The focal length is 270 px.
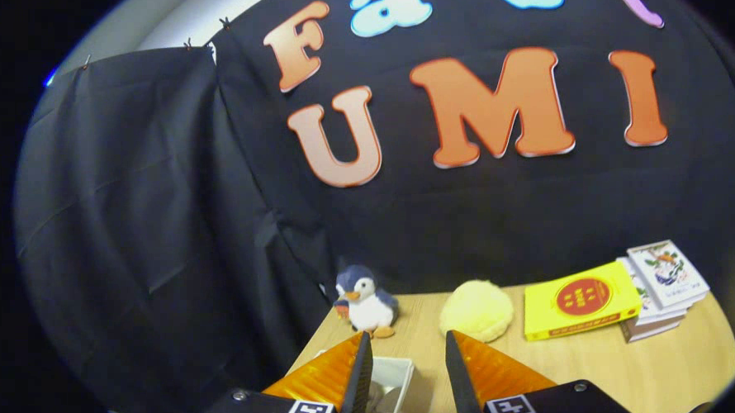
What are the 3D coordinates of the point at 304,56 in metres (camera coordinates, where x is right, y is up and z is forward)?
(-0.225, 0.559, 0.742)

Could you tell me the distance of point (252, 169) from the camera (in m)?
1.050

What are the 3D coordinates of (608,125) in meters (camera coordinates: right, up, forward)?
(0.578, 0.253, 0.443)

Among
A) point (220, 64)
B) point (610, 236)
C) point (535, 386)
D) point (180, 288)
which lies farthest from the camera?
point (220, 64)

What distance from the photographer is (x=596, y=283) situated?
0.434 meters

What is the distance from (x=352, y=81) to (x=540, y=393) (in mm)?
824

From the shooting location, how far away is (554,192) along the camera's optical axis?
58.1 centimetres

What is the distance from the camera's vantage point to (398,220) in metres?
0.845

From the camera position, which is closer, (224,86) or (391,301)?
(391,301)

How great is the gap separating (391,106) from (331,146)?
24.9cm

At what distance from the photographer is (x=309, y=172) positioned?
948 millimetres

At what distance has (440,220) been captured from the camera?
773 mm

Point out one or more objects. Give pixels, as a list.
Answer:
- wooden table [663,379]

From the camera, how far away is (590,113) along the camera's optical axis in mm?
458

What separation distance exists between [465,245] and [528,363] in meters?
0.442

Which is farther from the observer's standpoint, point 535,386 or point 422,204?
point 422,204

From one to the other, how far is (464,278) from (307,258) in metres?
0.637

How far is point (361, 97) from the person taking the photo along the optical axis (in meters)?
0.714
